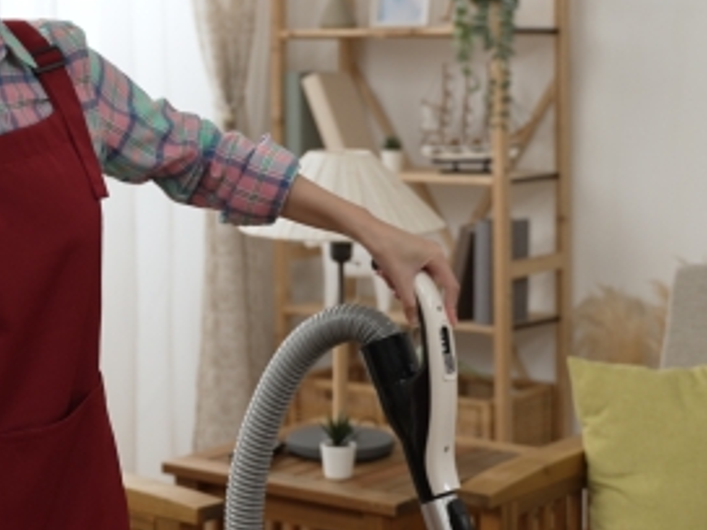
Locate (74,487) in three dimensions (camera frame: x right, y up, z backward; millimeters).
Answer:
(-232, -185, -1483)

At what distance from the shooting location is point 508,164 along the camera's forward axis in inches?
175

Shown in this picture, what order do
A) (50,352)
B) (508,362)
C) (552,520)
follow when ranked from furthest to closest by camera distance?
(508,362), (552,520), (50,352)

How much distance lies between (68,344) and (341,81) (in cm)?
341

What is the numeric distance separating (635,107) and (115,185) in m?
1.33

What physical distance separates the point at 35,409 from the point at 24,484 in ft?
0.20

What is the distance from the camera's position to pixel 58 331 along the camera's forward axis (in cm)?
143

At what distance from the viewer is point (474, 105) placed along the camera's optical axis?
15.7ft

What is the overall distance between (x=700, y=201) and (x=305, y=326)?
119 inches

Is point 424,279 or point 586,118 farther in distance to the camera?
point 586,118

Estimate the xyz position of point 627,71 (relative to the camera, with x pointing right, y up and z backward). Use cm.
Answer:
(69, 49, -458)

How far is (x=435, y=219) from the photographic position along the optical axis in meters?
3.28

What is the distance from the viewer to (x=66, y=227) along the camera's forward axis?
1.43 m

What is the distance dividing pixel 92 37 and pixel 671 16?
143 centimetres

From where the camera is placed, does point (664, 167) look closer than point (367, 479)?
No

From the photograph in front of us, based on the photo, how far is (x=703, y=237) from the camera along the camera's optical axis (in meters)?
4.52

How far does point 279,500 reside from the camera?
311 cm

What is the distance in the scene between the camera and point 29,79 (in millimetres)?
1493

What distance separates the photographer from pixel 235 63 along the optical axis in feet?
15.4

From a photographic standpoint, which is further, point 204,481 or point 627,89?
point 627,89

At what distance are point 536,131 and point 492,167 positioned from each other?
32cm

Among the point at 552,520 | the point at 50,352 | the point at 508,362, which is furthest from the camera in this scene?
the point at 508,362

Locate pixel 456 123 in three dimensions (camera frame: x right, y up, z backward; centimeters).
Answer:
(27, 38, -481)
